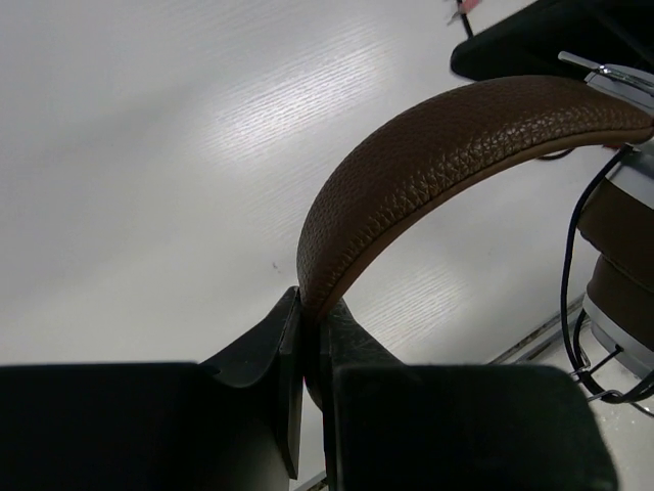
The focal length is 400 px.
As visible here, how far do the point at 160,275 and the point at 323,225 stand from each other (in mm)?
269

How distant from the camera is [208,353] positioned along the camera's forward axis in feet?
1.141

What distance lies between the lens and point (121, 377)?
0.033 metres

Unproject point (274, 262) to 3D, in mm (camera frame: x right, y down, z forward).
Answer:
(-50, 10, 358)

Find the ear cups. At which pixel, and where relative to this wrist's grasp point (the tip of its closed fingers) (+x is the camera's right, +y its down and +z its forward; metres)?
(624, 266), offset (0.118, -0.010, 0.000)

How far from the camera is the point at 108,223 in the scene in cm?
32.8

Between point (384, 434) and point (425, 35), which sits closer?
point (384, 434)

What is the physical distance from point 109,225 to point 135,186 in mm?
38

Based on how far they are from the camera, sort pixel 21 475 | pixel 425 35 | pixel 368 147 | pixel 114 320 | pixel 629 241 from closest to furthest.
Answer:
1. pixel 21 475
2. pixel 368 147
3. pixel 629 241
4. pixel 114 320
5. pixel 425 35

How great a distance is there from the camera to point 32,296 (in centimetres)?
31.7

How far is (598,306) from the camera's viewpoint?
170mm

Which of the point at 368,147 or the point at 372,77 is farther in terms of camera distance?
the point at 372,77

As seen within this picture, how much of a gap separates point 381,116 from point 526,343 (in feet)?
0.901

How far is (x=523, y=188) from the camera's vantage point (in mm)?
410

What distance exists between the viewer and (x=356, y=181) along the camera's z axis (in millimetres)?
106

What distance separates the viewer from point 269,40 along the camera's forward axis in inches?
13.87

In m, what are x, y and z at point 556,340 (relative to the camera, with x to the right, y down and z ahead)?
(0.240, 0.094, 0.420)

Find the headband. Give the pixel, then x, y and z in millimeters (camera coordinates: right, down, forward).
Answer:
(440, 152), at (26, -23, 93)

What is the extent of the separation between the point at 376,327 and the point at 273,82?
243mm
